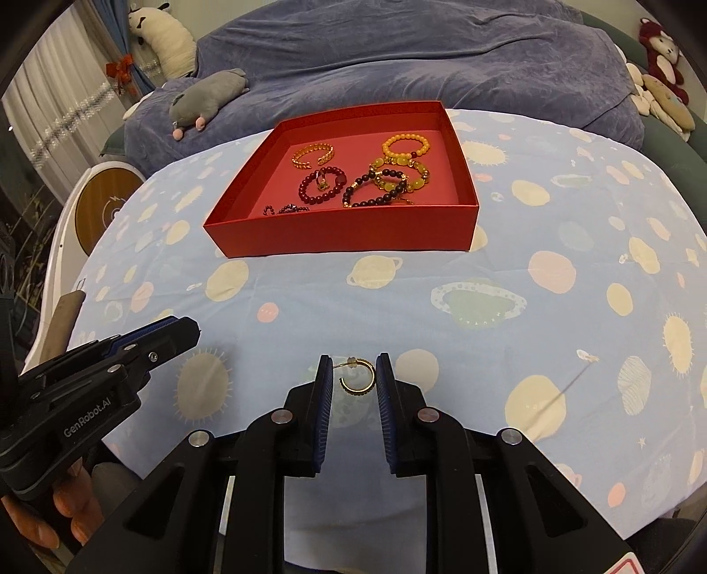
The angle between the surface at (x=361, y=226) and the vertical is 0 deg.
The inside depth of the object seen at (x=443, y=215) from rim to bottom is 4.7 cm.
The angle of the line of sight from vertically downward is 36 deg.
